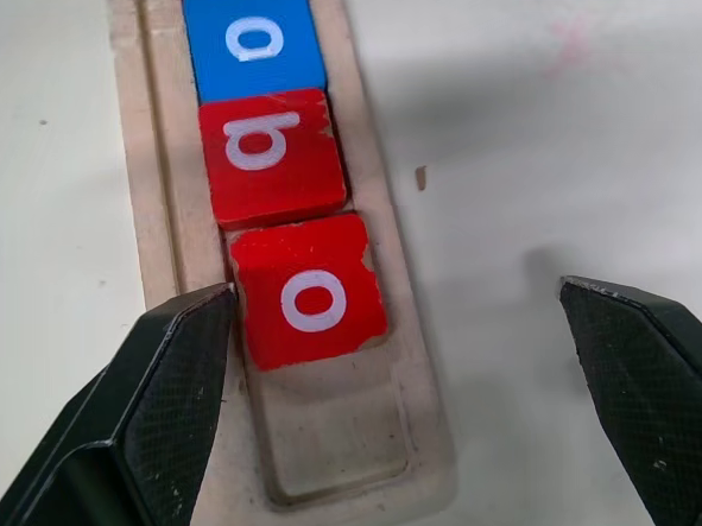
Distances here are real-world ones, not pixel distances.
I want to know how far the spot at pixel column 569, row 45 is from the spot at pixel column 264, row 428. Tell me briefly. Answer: Around 14.2 cm.
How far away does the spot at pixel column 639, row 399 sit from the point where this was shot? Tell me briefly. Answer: That's 7.4 cm.
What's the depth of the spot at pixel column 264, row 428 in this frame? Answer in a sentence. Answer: The camera is 10.6 cm from the spot at pixel column 264, row 428.
